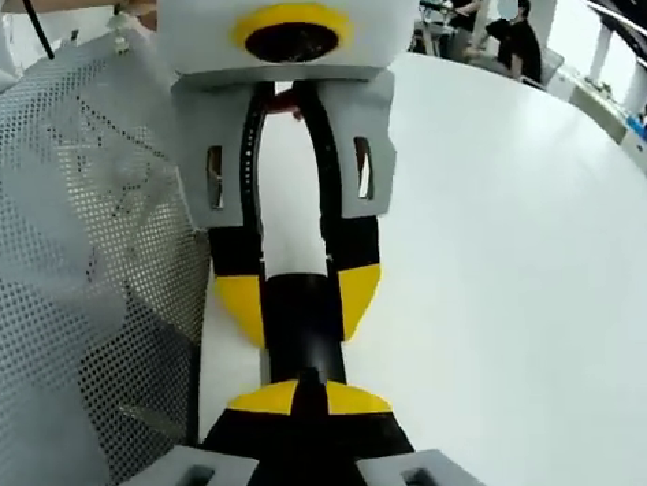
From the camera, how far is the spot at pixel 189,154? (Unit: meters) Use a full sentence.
The spot at pixel 189,154 is at a depth of 0.105 meters.
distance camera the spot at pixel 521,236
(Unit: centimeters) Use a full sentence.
The spot at pixel 521,236 has a depth from the camera of 21.9 centimeters.
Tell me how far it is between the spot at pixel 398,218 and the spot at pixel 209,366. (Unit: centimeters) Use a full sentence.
Measured point to point, the spot at pixel 398,218 and the spot at pixel 209,366 are 16.8 centimeters apart.
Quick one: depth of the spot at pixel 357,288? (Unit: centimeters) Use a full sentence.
The spot at pixel 357,288 has a depth from the camera of 13.9 centimeters.
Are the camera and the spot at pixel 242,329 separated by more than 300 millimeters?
no
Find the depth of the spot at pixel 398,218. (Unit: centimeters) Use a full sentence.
The camera is separated from the spot at pixel 398,218 by 21.9 centimeters.
